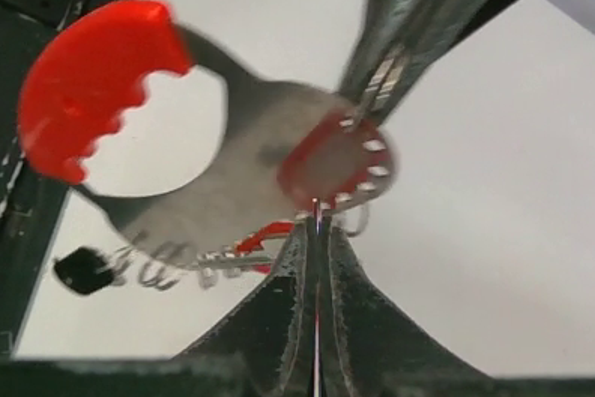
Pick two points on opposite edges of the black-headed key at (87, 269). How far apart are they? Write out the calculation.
Actual size ≈ 3.1 cm
Edge pixels: (63, 283), (106, 260)
Size in pixels = sqrt((106 - 63)^2 + (283 - 260)^2) = 49 px
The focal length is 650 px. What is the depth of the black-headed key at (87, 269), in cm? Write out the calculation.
Distance = focal length * actual size / size in pixels = 650 * 3.1 / 49 = 41.1 cm
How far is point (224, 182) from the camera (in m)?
0.17
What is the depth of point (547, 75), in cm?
80.5
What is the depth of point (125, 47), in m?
0.15
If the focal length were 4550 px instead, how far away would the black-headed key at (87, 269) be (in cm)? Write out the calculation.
Distance = focal length * actual size / size in pixels = 4550 * 3.1 / 49 = 287.9 cm
